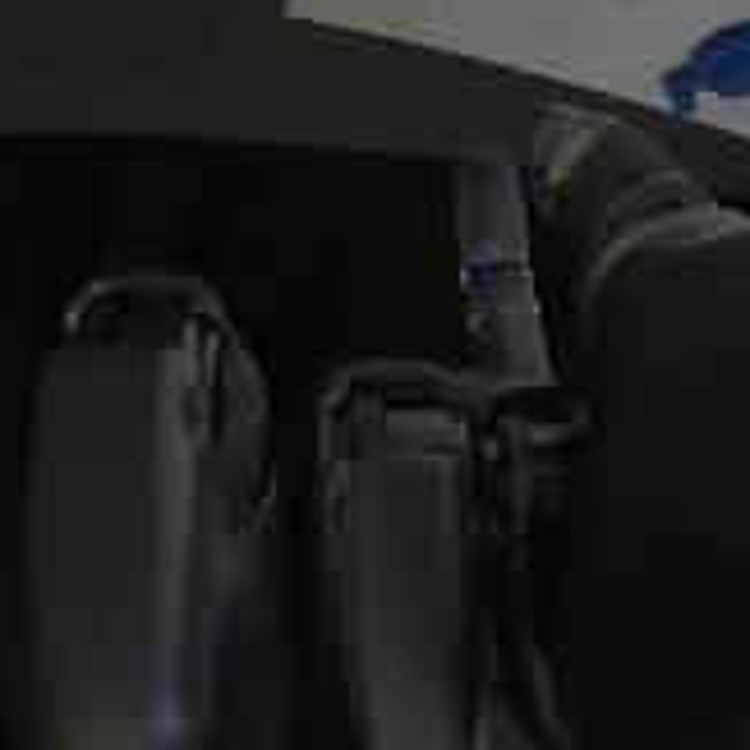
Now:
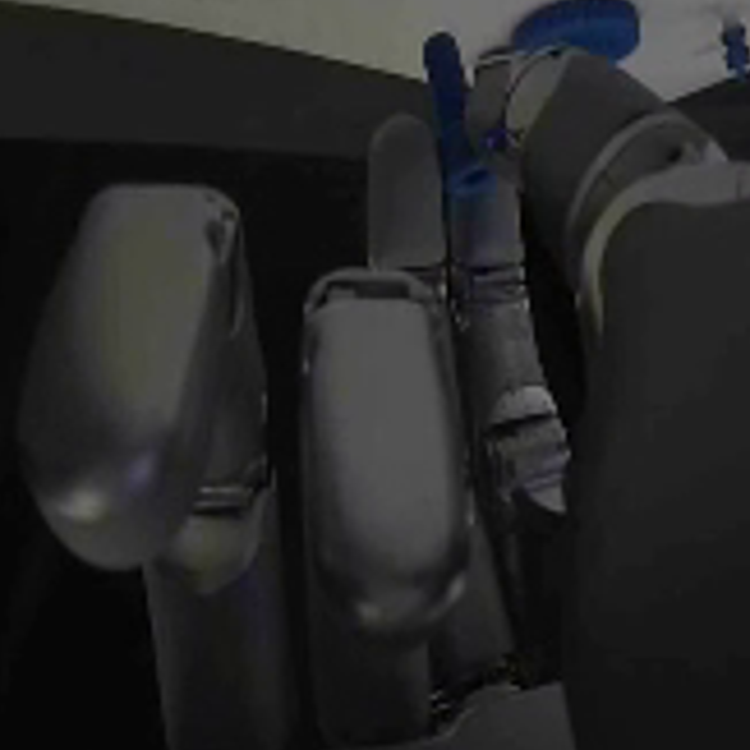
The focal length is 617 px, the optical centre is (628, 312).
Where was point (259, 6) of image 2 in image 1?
[514, 36]
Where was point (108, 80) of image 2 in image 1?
[382, 95]
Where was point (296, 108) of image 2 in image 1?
[518, 121]
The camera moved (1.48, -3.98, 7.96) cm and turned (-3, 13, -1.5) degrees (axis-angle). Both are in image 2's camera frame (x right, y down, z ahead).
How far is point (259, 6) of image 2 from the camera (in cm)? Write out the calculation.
Same point in image 1: (514, 36)
Lens distortion: too large to triangulate
Depth ≈ 19.1 cm
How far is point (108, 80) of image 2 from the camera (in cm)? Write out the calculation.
Same point in image 1: (382, 95)
Lens distortion: too large to triangulate
Depth ≈ 19.6 cm
